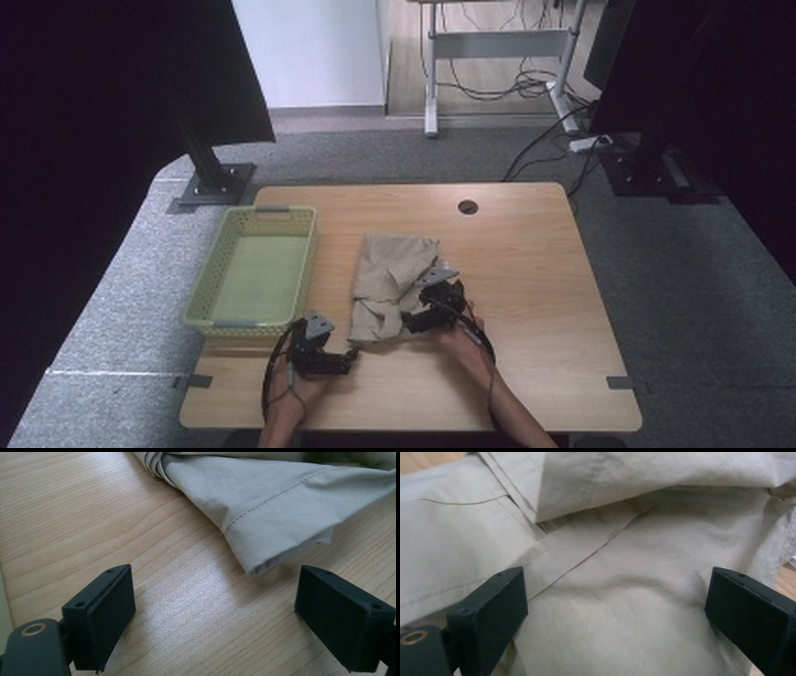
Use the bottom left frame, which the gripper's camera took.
Which is nearer in depth, the garment @ (262, 504) or the spot at pixel (277, 602)?
Answer: garment @ (262, 504)
Which is nearer in depth, the spot at pixel (226, 524) or the spot at pixel (172, 541)?
Answer: spot at pixel (226, 524)
Camera distance of the spot at pixel (250, 545)? In millimeters, please. Roughly is fine. Just the number.
Answer: 82
Tell me if the spot at pixel (230, 645) is nearer to the camera than 200 mm. Return a boolean.
Answer: true
Estimate the distance between the camera and the spot at pixel (221, 634). In millimeters, please. Roughly is fine. Just the number.
Answer: 97
How far does the camera sit from the spot at pixel (244, 491)? In millimeters, please. Roughly is fine. Just the number.
Answer: 89
Find the distance between the spot at pixel (172, 541) and the garment @ (262, 504). In millimeters, please. Roughly is fine. Just the number.
Answer: 58
